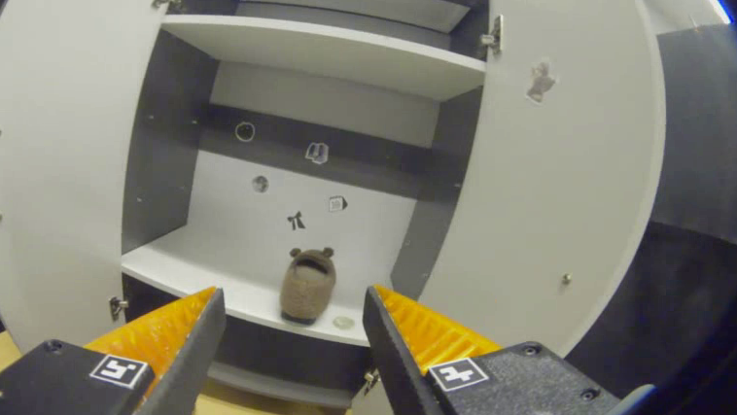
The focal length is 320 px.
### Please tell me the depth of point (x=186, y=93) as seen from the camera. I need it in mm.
around 491 millimetres

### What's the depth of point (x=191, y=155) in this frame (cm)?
around 59.0 centimetres

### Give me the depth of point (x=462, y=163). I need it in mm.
around 443 millimetres

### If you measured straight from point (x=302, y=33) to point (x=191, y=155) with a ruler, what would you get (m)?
around 0.415 metres

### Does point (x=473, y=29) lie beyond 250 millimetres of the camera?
yes

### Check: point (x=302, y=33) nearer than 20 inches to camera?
yes

